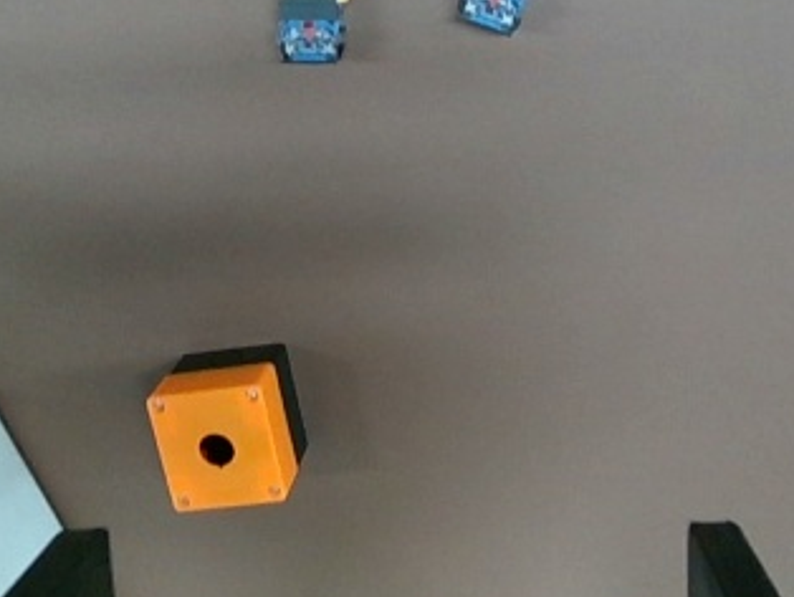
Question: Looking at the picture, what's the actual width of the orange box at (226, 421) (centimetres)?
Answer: 8.6 cm

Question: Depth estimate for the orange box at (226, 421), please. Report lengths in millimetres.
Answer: Its depth is about 581 mm.

